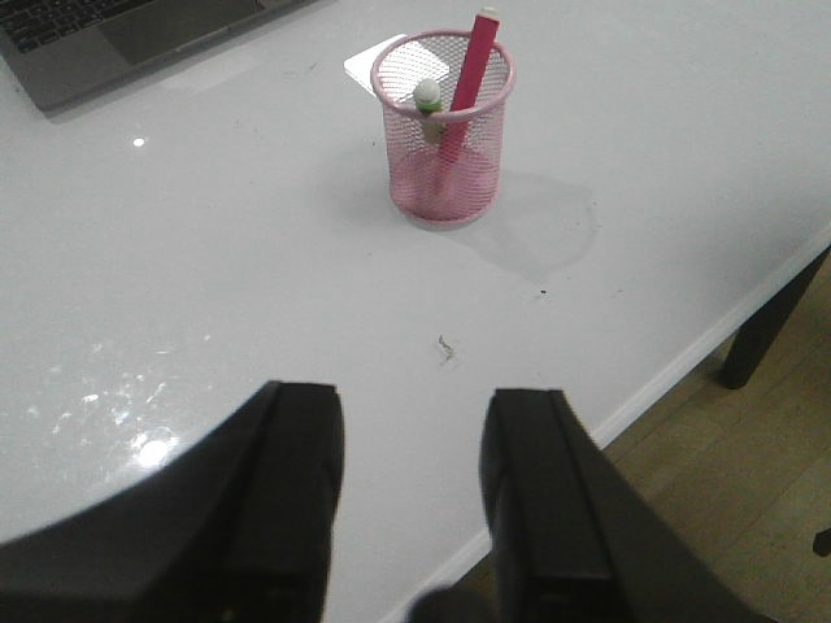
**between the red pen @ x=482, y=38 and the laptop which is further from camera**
The laptop.

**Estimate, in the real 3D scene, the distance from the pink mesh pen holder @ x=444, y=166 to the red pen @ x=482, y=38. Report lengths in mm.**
81 millimeters.

